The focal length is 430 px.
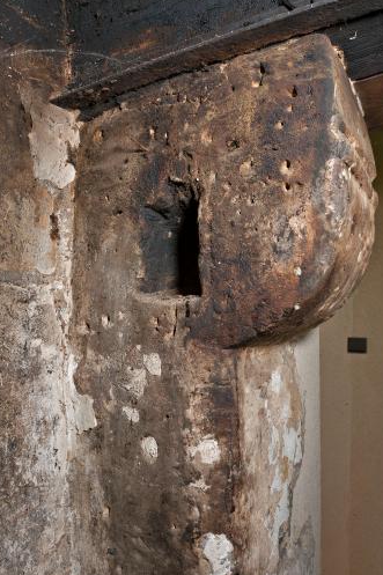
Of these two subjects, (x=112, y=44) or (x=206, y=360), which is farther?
(x=112, y=44)

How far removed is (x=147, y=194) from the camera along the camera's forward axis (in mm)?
912

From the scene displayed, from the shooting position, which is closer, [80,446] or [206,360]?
[206,360]

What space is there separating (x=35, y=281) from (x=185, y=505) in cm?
56

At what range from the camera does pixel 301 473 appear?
1.10 metres

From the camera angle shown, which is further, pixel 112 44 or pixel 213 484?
pixel 112 44

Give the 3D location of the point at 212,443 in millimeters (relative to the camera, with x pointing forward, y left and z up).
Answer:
(805, -40, -301)

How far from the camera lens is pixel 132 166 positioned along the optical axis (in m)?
0.94

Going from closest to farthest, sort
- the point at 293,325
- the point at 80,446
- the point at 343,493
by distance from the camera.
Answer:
the point at 293,325 < the point at 80,446 < the point at 343,493

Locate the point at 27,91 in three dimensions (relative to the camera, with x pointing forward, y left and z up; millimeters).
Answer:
(938, 352, 417)

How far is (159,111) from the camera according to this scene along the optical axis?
911mm

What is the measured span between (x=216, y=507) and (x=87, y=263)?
0.59 metres

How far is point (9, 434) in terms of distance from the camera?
860 mm

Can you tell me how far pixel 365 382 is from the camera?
2452 millimetres

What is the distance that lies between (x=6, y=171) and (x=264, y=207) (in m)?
0.53

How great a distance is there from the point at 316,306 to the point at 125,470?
1.74ft

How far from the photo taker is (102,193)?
0.98 metres

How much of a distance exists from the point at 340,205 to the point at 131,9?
0.66 m

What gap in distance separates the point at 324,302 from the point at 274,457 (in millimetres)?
385

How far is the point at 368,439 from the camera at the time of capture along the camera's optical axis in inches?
96.2

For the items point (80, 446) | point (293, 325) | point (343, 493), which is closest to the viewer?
point (293, 325)

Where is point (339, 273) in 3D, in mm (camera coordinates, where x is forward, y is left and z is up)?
(771, -268, 24)

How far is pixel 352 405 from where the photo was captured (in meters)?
2.50
